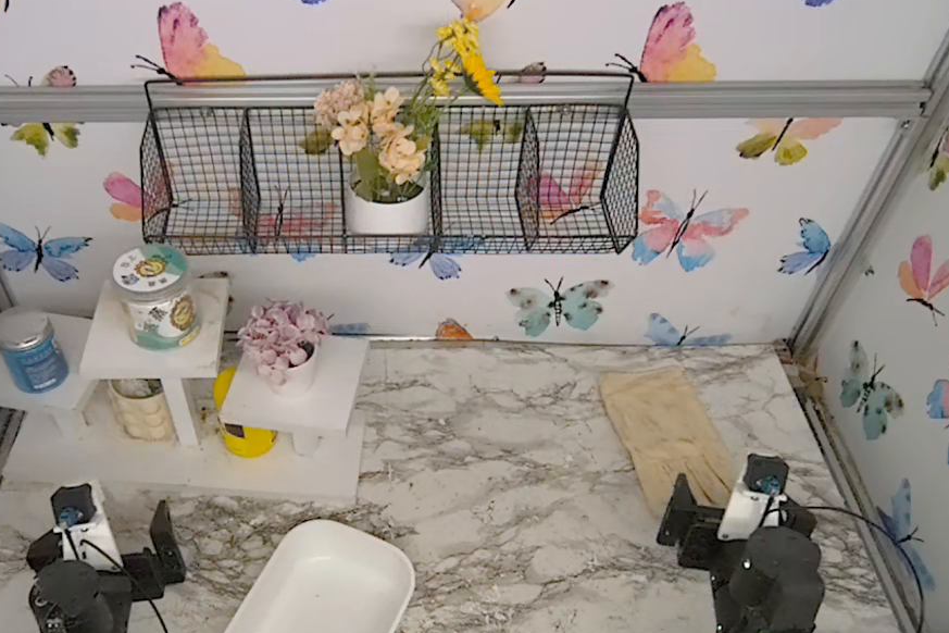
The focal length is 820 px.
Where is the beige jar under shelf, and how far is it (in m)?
(142, 411), 1.059 m
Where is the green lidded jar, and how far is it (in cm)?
(160, 311), 86.5 cm
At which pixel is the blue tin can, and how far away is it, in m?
(36, 358), 0.924 m
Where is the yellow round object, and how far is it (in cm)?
(250, 444), 105.9 cm
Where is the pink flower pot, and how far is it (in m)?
(281, 338), 0.883 m
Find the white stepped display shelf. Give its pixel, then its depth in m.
(194, 416), 1.046 m
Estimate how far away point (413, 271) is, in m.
1.185
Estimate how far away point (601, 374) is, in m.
1.193
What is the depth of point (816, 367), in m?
1.258
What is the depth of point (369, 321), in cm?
126.5
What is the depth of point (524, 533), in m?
1.031
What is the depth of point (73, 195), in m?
1.065
